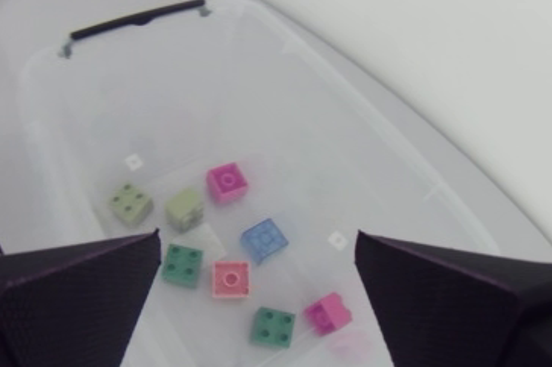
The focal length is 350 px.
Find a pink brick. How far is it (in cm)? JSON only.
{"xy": [228, 181], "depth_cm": 34.3}
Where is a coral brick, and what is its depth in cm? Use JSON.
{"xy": [232, 281], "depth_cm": 28.1}
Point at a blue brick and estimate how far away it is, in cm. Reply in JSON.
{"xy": [263, 241], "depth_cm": 30.7}
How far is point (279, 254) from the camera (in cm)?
32.5
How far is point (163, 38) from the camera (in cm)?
24.1
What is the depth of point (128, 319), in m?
0.079
